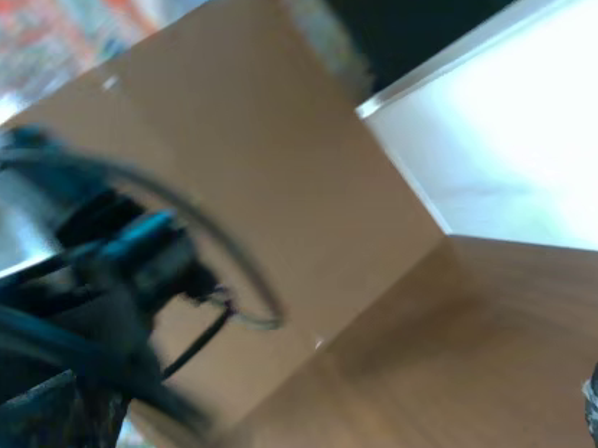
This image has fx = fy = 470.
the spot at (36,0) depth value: 2.509 m
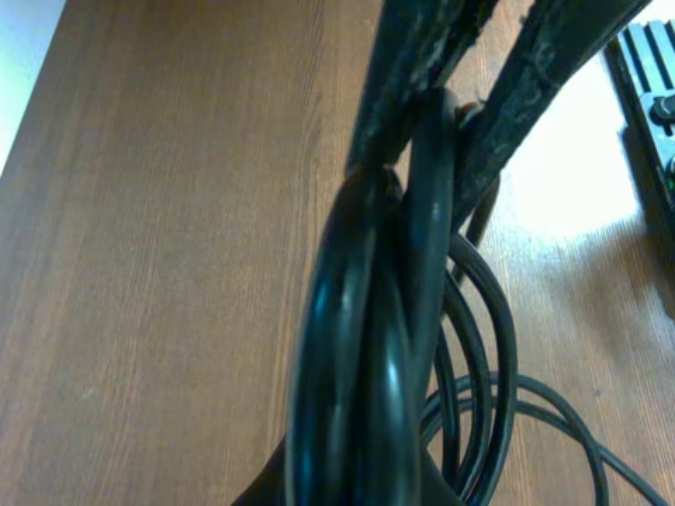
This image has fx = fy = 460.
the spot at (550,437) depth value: 0.345 m
